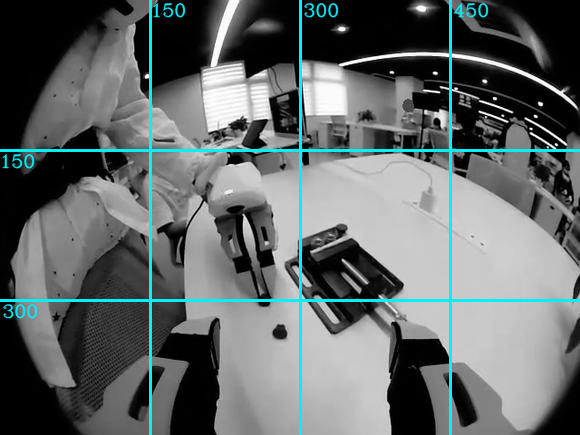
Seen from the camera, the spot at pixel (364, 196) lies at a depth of 535 mm.
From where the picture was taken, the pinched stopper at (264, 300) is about 259 mm away.
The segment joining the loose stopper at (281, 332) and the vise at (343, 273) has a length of 122 mm.
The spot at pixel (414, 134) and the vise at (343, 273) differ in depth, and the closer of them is the vise at (343, 273).
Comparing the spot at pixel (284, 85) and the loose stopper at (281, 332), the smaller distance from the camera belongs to the loose stopper at (281, 332).
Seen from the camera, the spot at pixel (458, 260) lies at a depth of 288 mm.
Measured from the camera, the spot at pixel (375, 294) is 214 mm away.
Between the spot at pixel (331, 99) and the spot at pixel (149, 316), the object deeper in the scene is the spot at pixel (331, 99).
